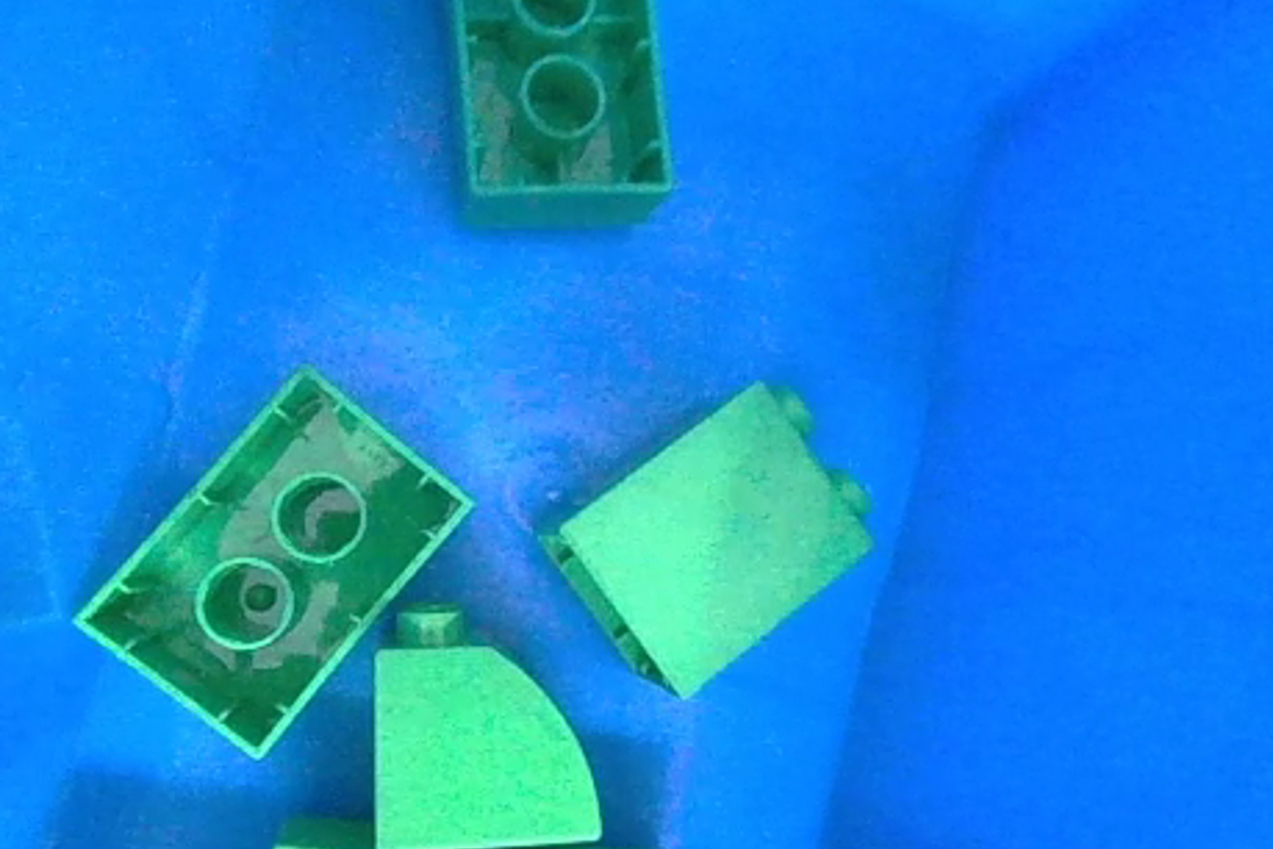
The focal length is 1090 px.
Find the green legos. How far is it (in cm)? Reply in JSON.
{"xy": [714, 542], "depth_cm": 16.1}
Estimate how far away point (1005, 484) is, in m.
0.169
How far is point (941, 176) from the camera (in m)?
0.206
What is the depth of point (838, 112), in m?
0.202
